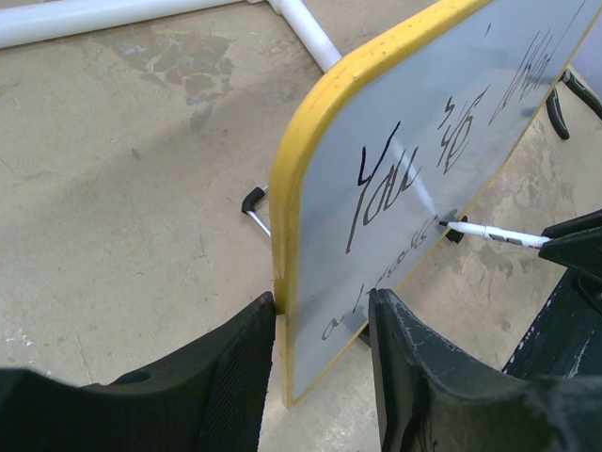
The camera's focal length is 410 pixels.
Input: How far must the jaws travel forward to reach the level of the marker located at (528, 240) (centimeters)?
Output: 11.4 cm
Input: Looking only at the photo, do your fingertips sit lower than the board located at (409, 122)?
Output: yes
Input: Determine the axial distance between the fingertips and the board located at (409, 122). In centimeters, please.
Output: 2.6 cm
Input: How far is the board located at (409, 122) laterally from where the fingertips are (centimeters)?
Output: 2.6 cm right
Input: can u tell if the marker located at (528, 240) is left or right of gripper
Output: right
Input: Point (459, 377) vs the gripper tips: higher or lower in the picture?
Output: lower
